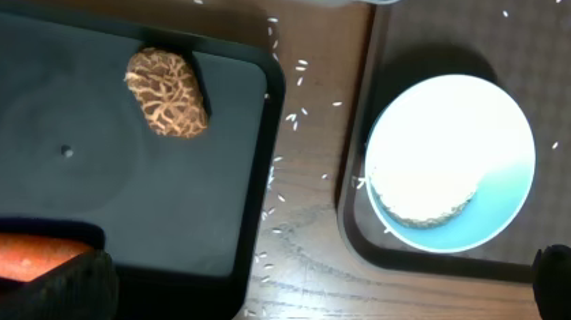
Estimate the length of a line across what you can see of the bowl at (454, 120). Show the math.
Actual size ≈ 12.2 cm
Opposite edges: (449, 75), (449, 252)
Apparent size = 252 - 75 = 177 px
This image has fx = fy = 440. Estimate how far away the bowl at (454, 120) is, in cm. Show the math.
Distance = focal length × actual size / apparent size = 440 × 12.2 / 177 = 30.3 cm
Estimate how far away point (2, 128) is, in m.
0.287
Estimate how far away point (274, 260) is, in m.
0.330
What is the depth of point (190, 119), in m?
0.285
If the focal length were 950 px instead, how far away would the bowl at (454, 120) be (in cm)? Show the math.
Distance = focal length × actual size / apparent size = 950 × 12.2 / 177 = 65.5 cm
